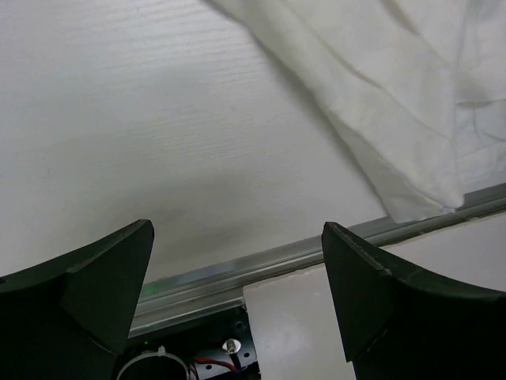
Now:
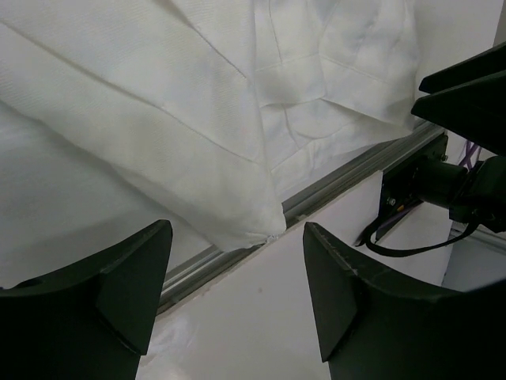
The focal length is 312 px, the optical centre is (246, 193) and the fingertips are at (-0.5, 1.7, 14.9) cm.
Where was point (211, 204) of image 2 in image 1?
[404, 165]
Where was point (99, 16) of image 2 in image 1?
[358, 28]
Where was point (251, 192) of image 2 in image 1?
[438, 161]
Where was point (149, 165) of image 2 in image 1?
[367, 129]
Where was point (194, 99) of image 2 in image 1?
[408, 85]
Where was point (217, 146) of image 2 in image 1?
[418, 120]
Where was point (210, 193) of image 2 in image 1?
[405, 156]
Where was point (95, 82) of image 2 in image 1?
[345, 69]
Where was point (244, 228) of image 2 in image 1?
[426, 192]
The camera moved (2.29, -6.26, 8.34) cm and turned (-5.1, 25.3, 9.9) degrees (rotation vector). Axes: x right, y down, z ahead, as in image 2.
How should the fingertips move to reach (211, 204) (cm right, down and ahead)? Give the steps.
Same point in image 1: (404, 165)
Lens distortion: small
Corrected for the turn = (404, 165) rotated by (5.1, -25.3, -9.9) degrees = (247, 128)
Shift in y = 128 - 204 = -76 px
Pixels from centre = 128 - 193 = -65 px
Depth = (focal length · move down - pixels from centre · move ahead) / shift = (312 · (-6.26) - (-65) · 8.34) / (-76) = (-1953.12 - (-542.1)) / (-76) = -1411.02 / (-76) = 18.6 cm
Right of the camera = (x - centre x) · depth / focal length = (211 - 246) · 18.6 / 312 = -2.1 cm
Down from the camera = (y - centre y) · depth / focal length = (204 - 193) · 18.6 / 312 = 0.7 cm
From the fingertips = (right, down, depth) - fingertips = (-2.1, 0.7, 18.6) - (-0.5, 1.7, 14.9) = (-1.6, -1.0, 3.7) cm
Would the fingertips close on that exact spot? no
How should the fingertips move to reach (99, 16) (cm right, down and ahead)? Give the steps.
Same point in image 1: (358, 28)
Lens distortion: small
Corrected for the turn = (358, 28) rotated by (5.1, -25.3, -9.9) degrees = (186, -8)
Shift in x = 186 - 99 = 87 px
Pixels from centre = 186 - 246 = -60 px
Depth = (focal length · move right - pixels from centre · move ahead) / shift = (312 · 2.29 - (-60) · 8.34) / 87 = (714.48 - (-500.4)) / 87 = 1214.88 / 87 = 14.0 cm
Right of the camera ≈ -6.7 cm
Down from the camera ≈ -8.1 cm
From the fingertips = (right, down, depth) - fingertips = (-6.7, -8.1, 14.0) - (-0.5, 1.7, 14.9) = (-6.2, -9.8, -0.9) cm
Would the fingertips close on that exact spot? no
